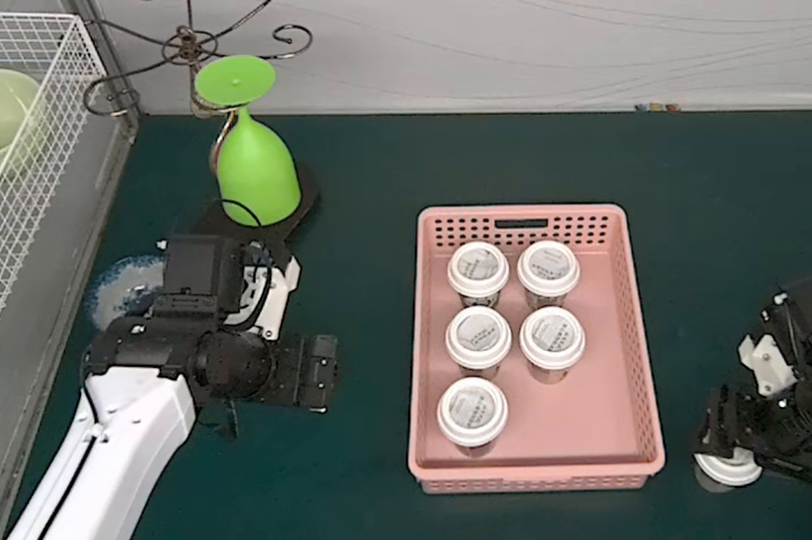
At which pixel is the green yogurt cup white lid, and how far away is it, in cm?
(478, 271), 98.2 cm
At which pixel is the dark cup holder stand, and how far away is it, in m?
(187, 45), 0.851 m
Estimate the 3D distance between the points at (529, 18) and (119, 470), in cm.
83.1
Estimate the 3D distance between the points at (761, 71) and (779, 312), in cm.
59.9
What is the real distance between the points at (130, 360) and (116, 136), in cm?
78.0
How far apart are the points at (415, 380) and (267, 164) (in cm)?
27.4
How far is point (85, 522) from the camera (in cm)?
45.7
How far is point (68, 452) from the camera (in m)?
0.496
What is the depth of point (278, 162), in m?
0.868
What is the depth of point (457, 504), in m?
0.871
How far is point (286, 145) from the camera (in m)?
0.883
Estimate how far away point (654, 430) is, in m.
0.837
